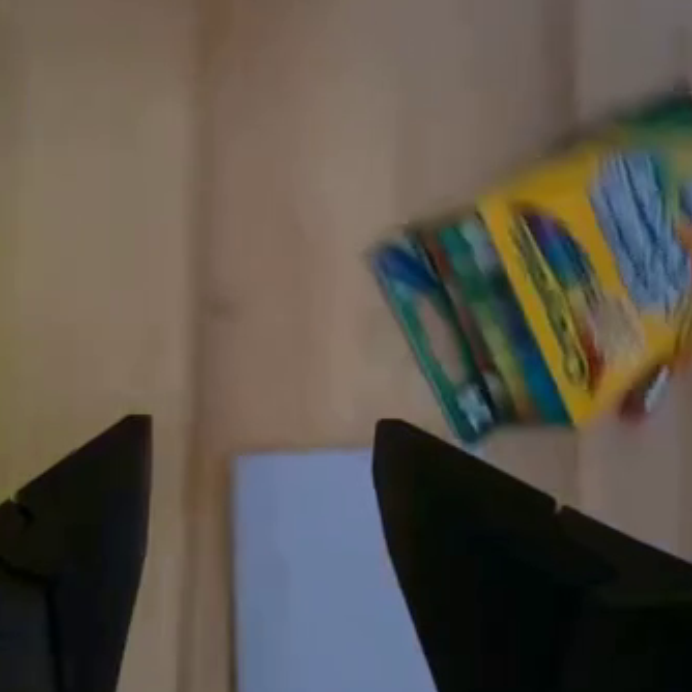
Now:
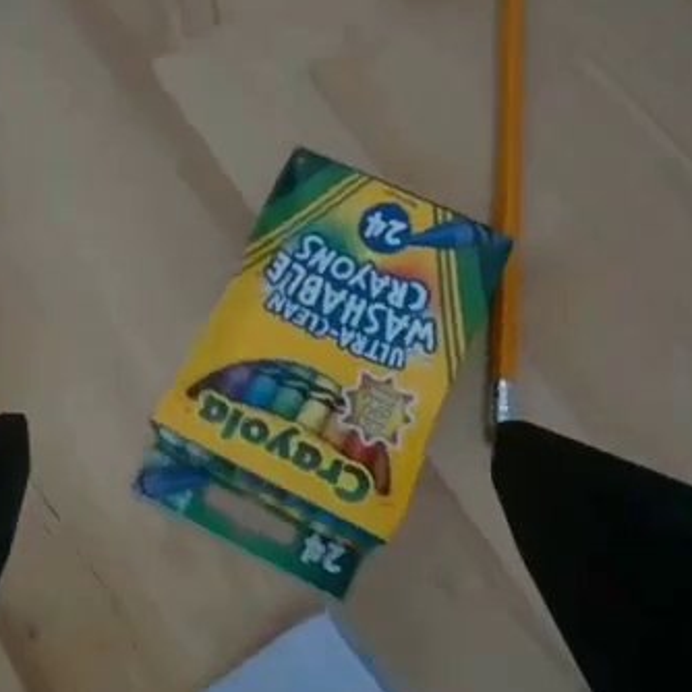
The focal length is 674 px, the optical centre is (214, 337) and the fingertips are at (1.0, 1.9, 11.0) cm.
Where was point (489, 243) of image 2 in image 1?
out of view
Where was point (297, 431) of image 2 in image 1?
[561, 300]
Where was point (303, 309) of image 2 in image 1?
[608, 211]
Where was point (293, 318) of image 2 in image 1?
[598, 212]
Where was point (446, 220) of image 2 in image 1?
out of view
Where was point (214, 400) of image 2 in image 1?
[522, 229]
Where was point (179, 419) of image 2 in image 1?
[497, 223]
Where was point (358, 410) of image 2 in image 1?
[603, 318]
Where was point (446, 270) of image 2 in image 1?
out of view
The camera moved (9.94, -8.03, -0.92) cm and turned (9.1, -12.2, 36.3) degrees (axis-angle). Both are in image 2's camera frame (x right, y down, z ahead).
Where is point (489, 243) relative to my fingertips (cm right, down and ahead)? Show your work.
Same point in image 1: out of view, so can't triangulate
Depth by eye ≈ 20.4 cm
Right of the camera = (x - centre x) * depth / focal length = (489 - 214) * 20.4 / 674 = 8.3 cm
Down from the camera = (y - centre y) * depth / focal length = (243 - 337) * 20.4 / 674 = -2.8 cm
Offset = (right, down, depth) - fingertips = (8.3, -2.8, 20.4) - (1.0, 1.9, 11.0) = (7.3, -4.7, 9.4) cm
Between the fingers? no
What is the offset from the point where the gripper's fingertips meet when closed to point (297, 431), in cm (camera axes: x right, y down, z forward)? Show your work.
Same point in image 1: (561, 300)
Lens distortion: small
Without the rotation = (561, 300) rotated by (-9.1, 12.2, -36.3) degrees = (676, 134)
Shift in x = 676 - 297 = 379 px
Pixels from centre = 676 - 214 = 462 px
Depth = (focal length * move right - pixels from centre * move ahead) / shift = (674 * 9.94 - 462 * (-0.92)) / 379 = (6699.56 - (-425.04)) / 379 = 7124.6 / 379 = 18.8 cm
Right of the camera = (x - centre x) * depth / focal length = (297 - 214) * 18.8 / 674 = 2.3 cm
Down from the camera = (y - centre y) * depth / focal length = (431 - 337) * 18.8 / 674 = 2.6 cm
Offset = (right, down, depth) - fingertips = (2.3, 2.6, 18.8) - (1.0, 1.9, 11.0) = (1.3, 0.7, 7.8) cm
Between the fingers? no
